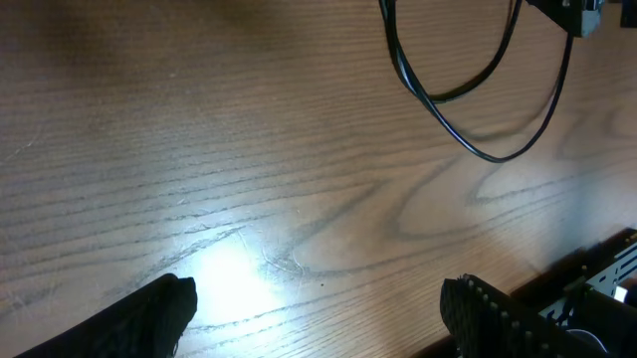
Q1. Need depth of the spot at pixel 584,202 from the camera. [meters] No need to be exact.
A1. I'd say 0.41m.

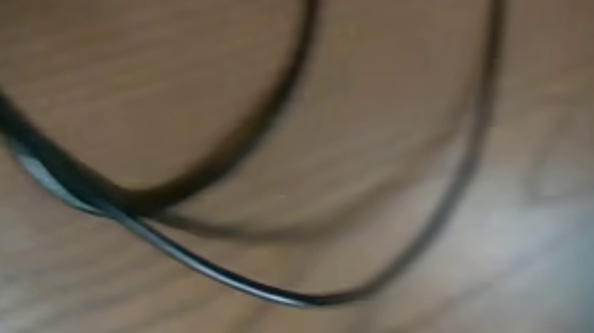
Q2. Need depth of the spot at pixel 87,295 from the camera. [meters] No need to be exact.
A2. I'd say 0.20m.

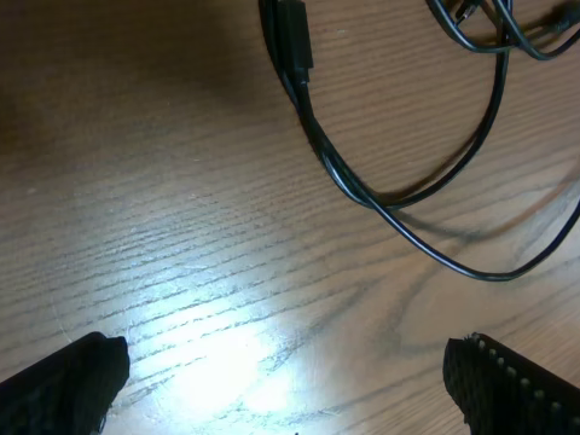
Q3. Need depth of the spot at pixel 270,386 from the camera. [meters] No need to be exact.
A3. I'd say 0.20m.

